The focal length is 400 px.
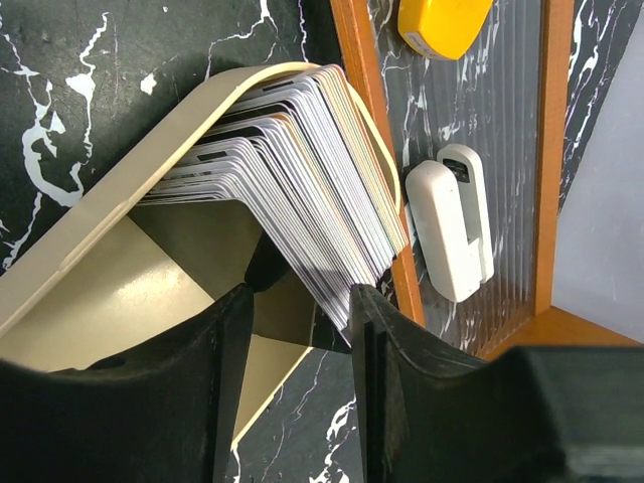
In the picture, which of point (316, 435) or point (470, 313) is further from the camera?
point (470, 313)

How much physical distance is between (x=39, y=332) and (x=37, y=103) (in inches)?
3.20

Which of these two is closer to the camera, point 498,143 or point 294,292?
point 294,292

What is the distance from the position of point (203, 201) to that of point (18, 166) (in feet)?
0.208

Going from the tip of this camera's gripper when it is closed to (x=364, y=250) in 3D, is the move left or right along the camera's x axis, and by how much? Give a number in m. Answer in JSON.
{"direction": "right", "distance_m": 0.024}

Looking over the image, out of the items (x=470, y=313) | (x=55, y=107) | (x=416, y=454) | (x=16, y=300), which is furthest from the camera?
(x=470, y=313)

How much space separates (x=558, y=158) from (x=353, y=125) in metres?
0.261

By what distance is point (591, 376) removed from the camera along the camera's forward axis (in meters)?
0.033

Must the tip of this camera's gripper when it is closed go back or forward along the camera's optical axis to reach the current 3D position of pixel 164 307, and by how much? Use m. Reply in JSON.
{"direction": "forward", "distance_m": 0.021}

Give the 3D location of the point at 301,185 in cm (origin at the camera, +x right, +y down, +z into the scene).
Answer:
(-0.7, -1.9, 12.4)

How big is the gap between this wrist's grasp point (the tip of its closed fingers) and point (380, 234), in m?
0.037

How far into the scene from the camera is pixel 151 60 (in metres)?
0.140

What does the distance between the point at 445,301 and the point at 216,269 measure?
0.218m

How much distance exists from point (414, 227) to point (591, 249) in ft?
0.854

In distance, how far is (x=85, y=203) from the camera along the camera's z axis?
0.123 meters

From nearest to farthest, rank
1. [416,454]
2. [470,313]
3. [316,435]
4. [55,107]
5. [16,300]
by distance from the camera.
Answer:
[416,454], [16,300], [55,107], [316,435], [470,313]

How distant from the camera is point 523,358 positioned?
0.034m

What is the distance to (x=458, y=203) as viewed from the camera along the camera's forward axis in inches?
9.00

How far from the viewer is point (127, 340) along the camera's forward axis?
16.5cm

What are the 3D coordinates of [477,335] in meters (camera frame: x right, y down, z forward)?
(0.146, 0.085, 0.372)

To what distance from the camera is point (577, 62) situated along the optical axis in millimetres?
335

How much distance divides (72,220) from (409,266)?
17.1cm

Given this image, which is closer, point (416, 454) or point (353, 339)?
point (416, 454)

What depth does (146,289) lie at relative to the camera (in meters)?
0.163

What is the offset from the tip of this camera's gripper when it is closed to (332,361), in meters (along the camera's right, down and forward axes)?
(0.014, 0.059, 0.107)

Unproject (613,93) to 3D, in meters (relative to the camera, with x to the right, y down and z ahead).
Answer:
(0.287, -0.150, 0.386)

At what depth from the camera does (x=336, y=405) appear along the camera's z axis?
27.4cm
